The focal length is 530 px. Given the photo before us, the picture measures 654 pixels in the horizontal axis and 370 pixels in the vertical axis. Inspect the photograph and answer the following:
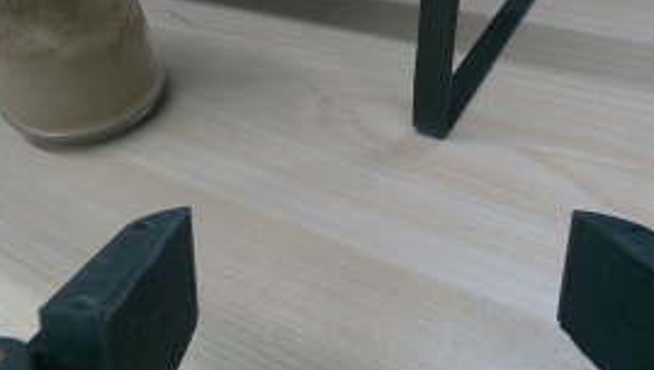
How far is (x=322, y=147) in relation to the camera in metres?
0.104

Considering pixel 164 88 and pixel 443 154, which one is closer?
pixel 443 154

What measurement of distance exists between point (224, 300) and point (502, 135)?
0.062 metres

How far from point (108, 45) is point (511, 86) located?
84mm

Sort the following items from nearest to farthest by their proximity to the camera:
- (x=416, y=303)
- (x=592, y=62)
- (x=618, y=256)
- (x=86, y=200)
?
(x=618, y=256)
(x=416, y=303)
(x=86, y=200)
(x=592, y=62)

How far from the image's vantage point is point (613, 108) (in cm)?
10.8

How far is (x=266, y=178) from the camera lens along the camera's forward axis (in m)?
0.098

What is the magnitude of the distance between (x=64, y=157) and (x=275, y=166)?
0.044 meters

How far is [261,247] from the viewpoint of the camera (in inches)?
3.35

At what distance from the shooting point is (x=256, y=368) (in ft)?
0.227

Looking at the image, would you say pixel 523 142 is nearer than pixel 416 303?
No

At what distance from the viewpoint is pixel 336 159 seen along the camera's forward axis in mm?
101

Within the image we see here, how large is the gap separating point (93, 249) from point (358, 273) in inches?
1.73

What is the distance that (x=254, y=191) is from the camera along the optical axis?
9.5 cm

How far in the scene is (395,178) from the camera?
0.096 m

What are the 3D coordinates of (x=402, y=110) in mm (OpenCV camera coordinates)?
(16, -16, 112)

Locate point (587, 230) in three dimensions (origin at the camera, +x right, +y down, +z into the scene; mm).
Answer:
(22, 4, 44)

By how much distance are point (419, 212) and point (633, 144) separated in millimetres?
45

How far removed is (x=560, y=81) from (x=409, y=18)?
46 mm

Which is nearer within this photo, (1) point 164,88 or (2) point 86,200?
(2) point 86,200

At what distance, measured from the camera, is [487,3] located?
0.487 ft

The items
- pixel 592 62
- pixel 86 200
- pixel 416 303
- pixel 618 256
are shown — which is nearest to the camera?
pixel 618 256

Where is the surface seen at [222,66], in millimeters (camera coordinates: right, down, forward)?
(-25, -29, 130)
